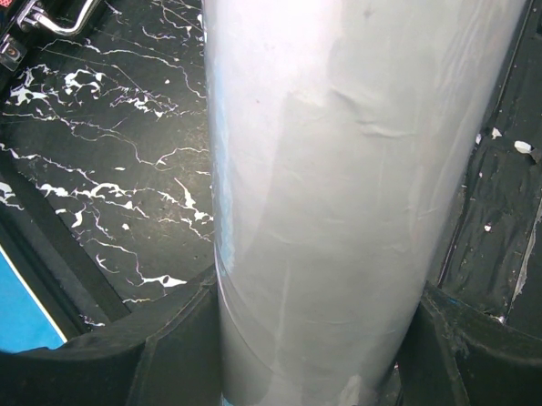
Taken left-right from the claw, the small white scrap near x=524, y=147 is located 20 cm right.
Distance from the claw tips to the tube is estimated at 10 cm.
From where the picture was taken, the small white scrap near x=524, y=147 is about 38 cm away.
